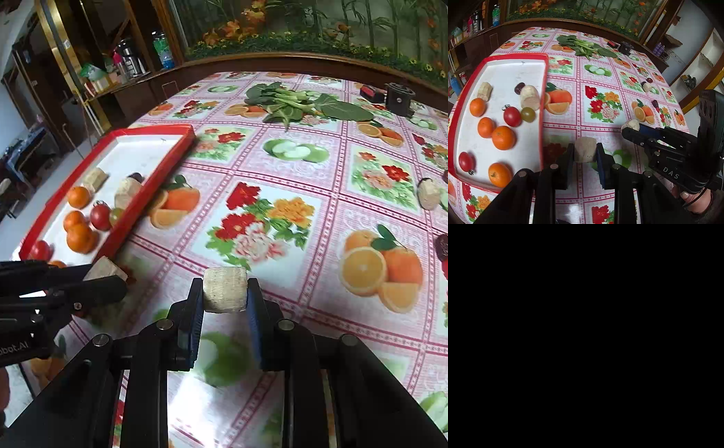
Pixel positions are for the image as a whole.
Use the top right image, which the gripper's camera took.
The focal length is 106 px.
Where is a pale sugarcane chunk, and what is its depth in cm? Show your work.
Location: (585, 149)
Opposite edges: (585, 136), (585, 162)
Apparent size = 162 − 136 = 26 px
Real size ≈ 2.8 cm
Depth = focal length × real size ÷ apparent size = 106 × 2.8 ÷ 26 = 11.4 cm
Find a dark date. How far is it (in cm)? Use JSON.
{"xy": [519, 88], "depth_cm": 16.8}
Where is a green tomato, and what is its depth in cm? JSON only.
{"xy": [528, 114], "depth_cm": 14.8}
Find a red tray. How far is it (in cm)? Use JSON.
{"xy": [542, 96], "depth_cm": 16.1}
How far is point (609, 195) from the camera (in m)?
0.136
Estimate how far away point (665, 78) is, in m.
1.274
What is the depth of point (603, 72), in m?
0.291
